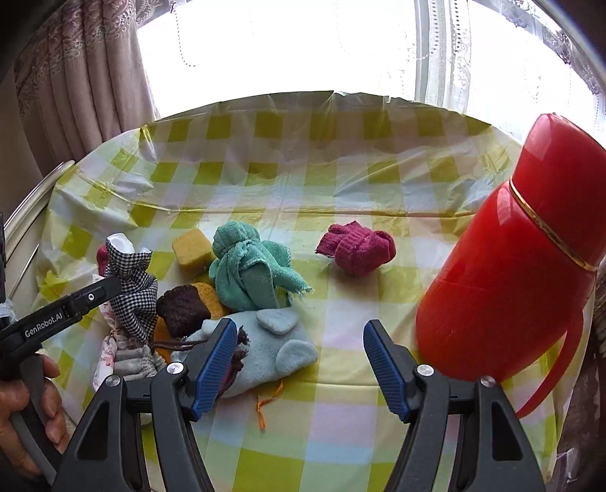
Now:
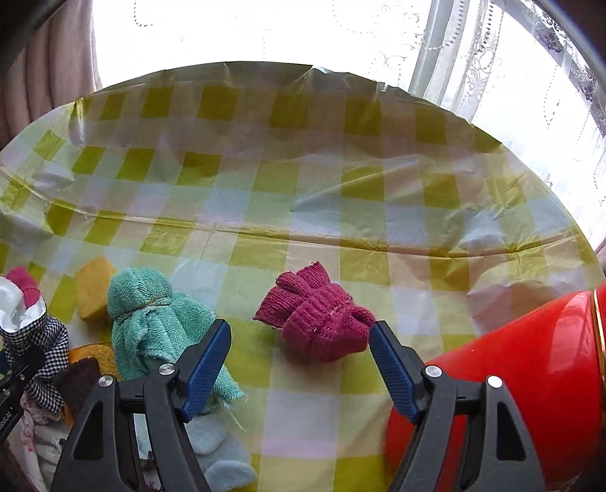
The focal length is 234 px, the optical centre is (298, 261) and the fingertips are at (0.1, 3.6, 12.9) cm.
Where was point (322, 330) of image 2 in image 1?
[360, 247]
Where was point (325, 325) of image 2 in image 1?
[361, 244]
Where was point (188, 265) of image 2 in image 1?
[264, 233]
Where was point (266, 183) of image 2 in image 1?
[313, 180]
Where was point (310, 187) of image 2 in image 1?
[345, 179]
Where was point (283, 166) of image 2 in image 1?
[324, 167]
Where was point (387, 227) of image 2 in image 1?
[404, 199]
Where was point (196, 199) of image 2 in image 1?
[262, 194]
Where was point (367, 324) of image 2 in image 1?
[387, 240]
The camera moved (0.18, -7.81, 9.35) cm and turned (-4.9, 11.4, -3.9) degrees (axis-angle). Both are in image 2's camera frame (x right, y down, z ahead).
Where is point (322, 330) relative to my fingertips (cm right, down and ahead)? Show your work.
In image 1: (360, 247)
Lens distortion: small
Corrected for the turn = (360, 247) rotated by (4.9, -11.4, 3.9) degrees = (314, 230)
Disparity in y = 230 − 330 = -100 px
Pixels from centre = 230 − 261 = -31 px
Depth = (focal length × move down − pixels from centre × move ahead) / disparity = (234 × (-7.81) − (-31) × 9.35) / (-100) = (-1827.54 − (-289.85)) / (-100) = -1537.69 / (-100) = 15.4 cm
Right of the camera ≈ 1.7 cm
Down from the camera ≈ 4.7 cm
From the fingertips = (right, down, depth) − fingertips = (1.7, 4.7, 15.4) − (0.1, 3.6, 12.9) = (1.6, 1.1, 2.5) cm
Between the fingers? no
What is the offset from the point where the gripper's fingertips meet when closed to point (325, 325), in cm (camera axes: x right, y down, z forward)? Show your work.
In image 1: (361, 244)
Lens distortion: small
Corrected for the turn = (361, 244) rotated by (4.9, -11.4, 3.9) degrees = (315, 227)
Disparity in y = 227 − 325 = -98 px
Pixels from centre = 227 − 261 = -34 px
Depth = (focal length × move down − pixels from centre × move ahead) / disparity = (234 × (-7.81) − (-34) × 9.35) / (-98) = (-1827.54 − (-317.9)) / (-98) = -1509.64 / (-98) = 15.4 cm
Right of the camera = (x − centre x) × depth / focal length = (325 − 298) × 15.4 / 234 = 1.8 cm
Down from the camera = (y − centre y) × depth / focal length = (325 − 261) × 15.4 / 234 = 4.2 cm
From the fingertips = (right, down, depth) − fingertips = (1.8, 4.2, 15.4) − (0.1, 3.6, 12.9) = (1.7, 0.6, 2.5) cm
Between the fingers? no
